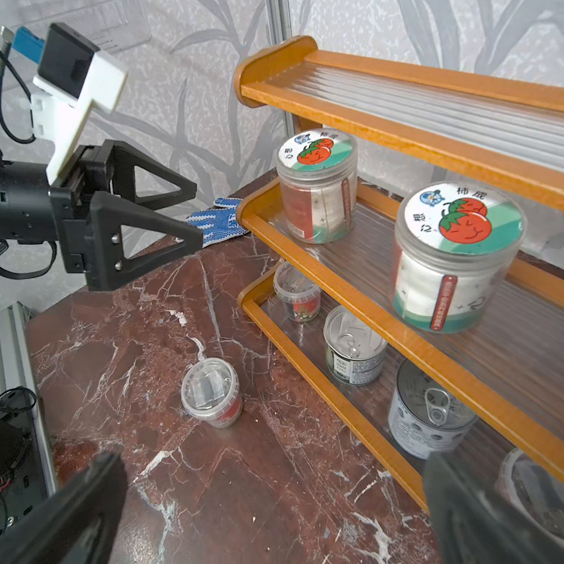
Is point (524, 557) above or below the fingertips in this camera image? below
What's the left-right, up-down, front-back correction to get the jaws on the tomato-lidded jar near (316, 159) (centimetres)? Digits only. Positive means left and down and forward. [-4.0, -5.1, +27.0]
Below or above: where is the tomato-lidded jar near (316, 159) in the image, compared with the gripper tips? above
